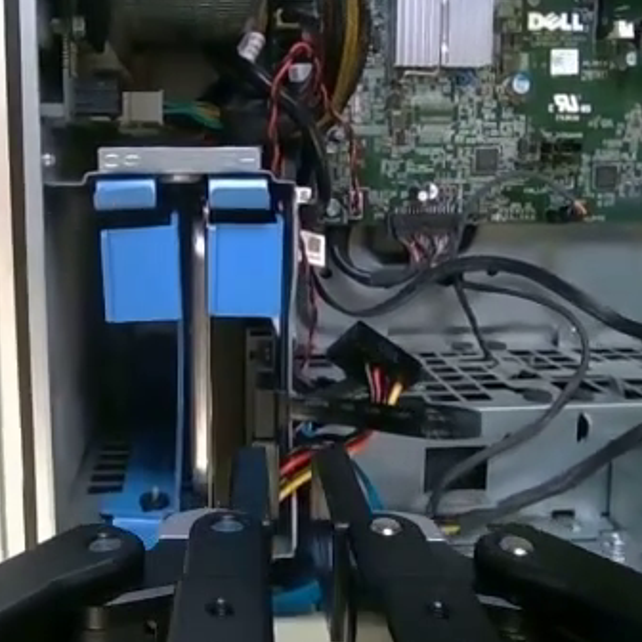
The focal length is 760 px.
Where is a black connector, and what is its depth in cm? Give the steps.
Location: (360, 348)
Endpoints: (339, 338), (409, 385)
Size in the image = √((409 - 339)² + (385 - 338)²) = 84 px
True size ≈ 2.3 cm
Distance = focal length · true size / size in the image = 760 · 2.3 / 84 = 20.8 cm
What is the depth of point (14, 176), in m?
0.20
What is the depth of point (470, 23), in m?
0.34
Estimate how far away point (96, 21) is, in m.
0.23
